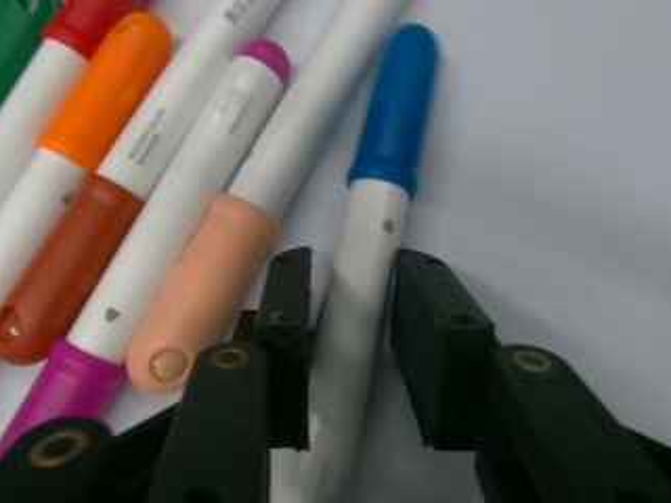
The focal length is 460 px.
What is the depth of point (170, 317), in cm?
10.4
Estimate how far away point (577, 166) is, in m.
0.121
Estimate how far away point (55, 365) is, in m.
0.102
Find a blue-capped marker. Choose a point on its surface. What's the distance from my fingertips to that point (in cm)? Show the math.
Where the fingertips would meet: pixel (344, 278), depth ≈ 11.2 cm
Blue-capped marker: pixel (391, 149), depth ≈ 11.4 cm
Forward = object depth − fingertip depth = 11.4 − 11.2 = 0.2 cm
Right of the fingertips ≈ 1.2 cm
Down from the fingertips ≈ -3.2 cm
Distance = √(forward² + right² + down²) = √(0.2² + 1.2² + (-3.2)²) = 3.4 cm
